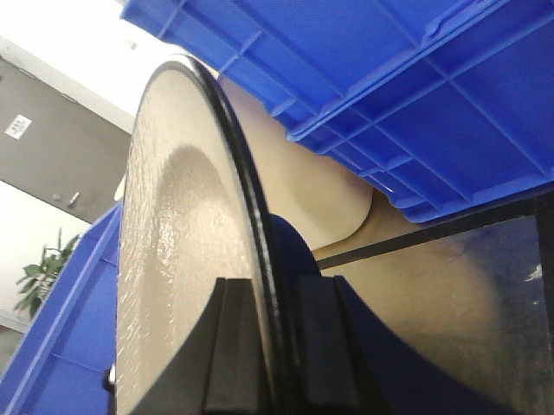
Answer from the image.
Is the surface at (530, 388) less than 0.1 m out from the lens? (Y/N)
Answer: N.
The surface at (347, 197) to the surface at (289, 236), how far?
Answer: 0.313 m.
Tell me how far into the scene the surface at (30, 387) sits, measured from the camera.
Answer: 0.691 m.
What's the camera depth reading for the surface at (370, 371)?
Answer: 0.075 m.
